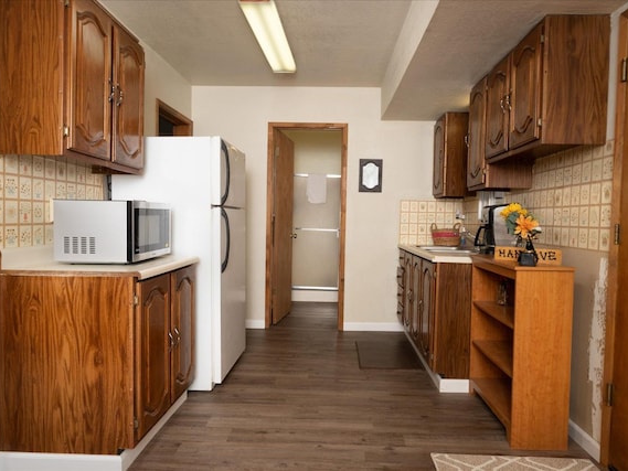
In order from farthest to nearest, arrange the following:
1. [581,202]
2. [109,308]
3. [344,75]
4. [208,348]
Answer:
[344,75], [208,348], [581,202], [109,308]

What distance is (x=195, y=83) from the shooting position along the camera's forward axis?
13.8ft

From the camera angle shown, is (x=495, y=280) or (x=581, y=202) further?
(x=495, y=280)

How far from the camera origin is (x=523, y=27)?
2.07m

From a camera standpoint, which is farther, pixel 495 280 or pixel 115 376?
pixel 495 280

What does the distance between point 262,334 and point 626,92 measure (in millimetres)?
3341

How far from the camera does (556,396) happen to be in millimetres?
2013

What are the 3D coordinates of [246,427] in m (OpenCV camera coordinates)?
(-0.36, 1.04, 2.26)

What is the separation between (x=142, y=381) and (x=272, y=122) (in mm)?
2991

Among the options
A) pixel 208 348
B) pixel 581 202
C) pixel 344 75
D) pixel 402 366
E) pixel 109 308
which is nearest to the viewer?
pixel 109 308

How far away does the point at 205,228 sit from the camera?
2.67 meters

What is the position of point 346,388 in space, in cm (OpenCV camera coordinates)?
(22, 103, 279)

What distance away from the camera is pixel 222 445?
2091 mm

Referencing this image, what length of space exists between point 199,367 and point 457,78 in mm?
2602

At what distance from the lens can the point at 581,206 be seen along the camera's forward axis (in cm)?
215

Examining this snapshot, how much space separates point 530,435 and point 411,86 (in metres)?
2.34

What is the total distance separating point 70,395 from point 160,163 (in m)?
1.42

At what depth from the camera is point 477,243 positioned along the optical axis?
3.34 m

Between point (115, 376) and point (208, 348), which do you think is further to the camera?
point (208, 348)

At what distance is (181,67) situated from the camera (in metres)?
3.80

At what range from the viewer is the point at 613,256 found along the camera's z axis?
6.18 ft

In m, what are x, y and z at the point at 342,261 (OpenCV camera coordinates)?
(0.30, 0.27, 4.29)

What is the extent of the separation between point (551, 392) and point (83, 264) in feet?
7.75
